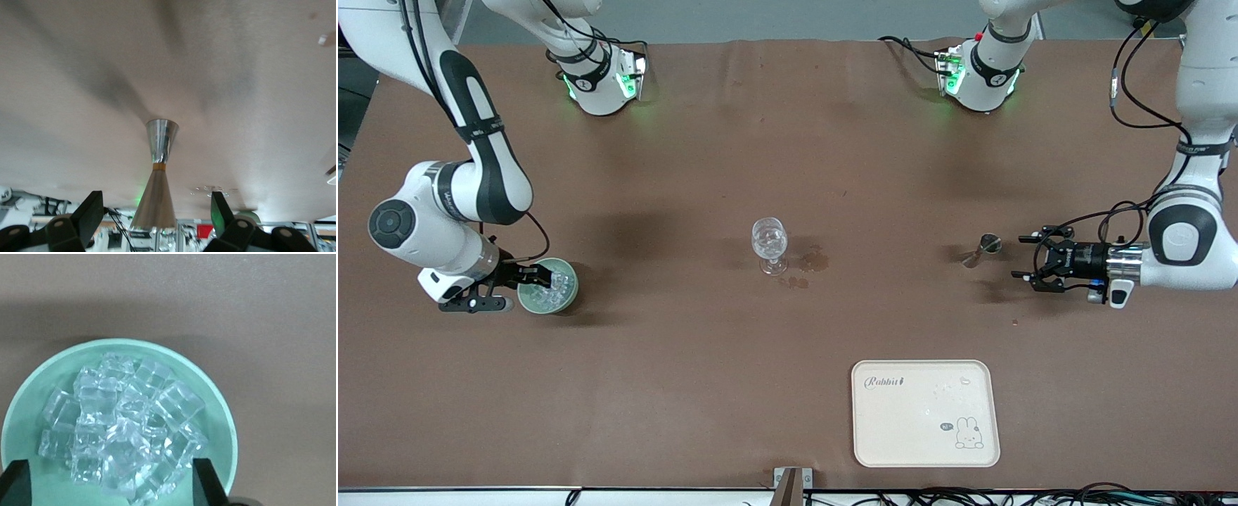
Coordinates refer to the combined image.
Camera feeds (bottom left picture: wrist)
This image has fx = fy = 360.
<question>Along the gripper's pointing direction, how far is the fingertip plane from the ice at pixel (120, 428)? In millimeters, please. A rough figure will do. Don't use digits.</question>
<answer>Seventy-six millimetres</answer>
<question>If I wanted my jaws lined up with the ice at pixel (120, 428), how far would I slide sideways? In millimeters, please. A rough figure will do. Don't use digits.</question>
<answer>Right by two millimetres</answer>
